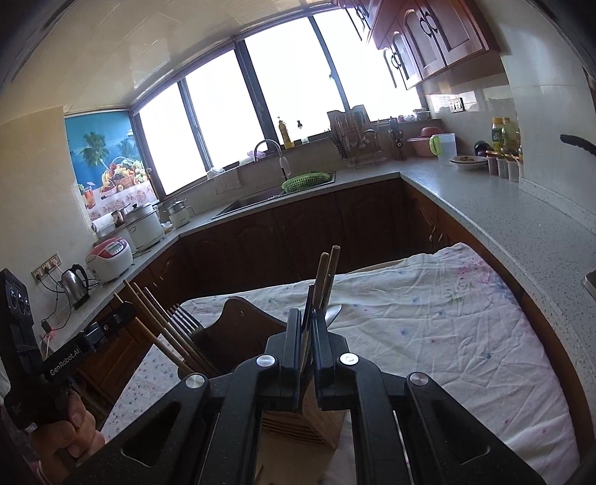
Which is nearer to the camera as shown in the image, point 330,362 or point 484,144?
point 330,362

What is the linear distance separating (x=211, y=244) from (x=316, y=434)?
1.395m

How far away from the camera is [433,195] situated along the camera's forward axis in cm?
62.6

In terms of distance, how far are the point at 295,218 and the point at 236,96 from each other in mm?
1325

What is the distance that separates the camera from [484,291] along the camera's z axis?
305 mm

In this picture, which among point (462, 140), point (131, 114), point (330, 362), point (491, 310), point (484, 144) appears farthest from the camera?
point (131, 114)

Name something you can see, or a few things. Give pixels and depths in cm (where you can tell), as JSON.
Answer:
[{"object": "holder", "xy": [302, 422], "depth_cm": 14.9}, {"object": "thin metal utensil", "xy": [309, 299]}]

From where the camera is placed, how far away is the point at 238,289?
1532 millimetres

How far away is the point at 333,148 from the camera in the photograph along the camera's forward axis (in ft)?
4.943

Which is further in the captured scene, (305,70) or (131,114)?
(131,114)

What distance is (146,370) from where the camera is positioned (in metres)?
0.382

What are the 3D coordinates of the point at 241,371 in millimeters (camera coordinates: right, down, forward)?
(-22, 40, 71)

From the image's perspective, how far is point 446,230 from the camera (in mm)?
610

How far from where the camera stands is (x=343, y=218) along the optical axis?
120.4cm

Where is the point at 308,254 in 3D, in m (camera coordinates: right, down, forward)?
(0.032, -0.007, 1.335)

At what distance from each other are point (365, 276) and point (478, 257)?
256 mm

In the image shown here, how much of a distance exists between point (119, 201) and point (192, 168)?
0.785 meters

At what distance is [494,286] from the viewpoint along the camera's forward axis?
0.300 meters
